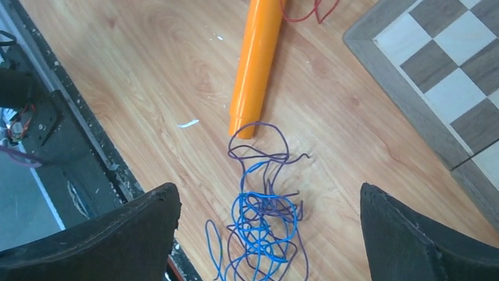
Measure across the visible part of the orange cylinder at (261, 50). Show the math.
Actual span: about 3.2 cm
Opposite edges: (242, 46), (274, 53)
Span in pixels = sqrt((274 - 242)^2 + (53 - 46)^2) = 33 px
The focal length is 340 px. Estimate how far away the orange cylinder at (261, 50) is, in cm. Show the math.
Depth = focal length * actual span / span in pixels = 340 * 3.2 / 33 = 33.0 cm
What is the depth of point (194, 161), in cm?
39.6
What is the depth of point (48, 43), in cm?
54.4
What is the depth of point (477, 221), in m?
0.262
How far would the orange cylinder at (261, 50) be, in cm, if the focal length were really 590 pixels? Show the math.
Depth = focal length * actual span / span in pixels = 590 * 3.2 / 33 = 57.2 cm
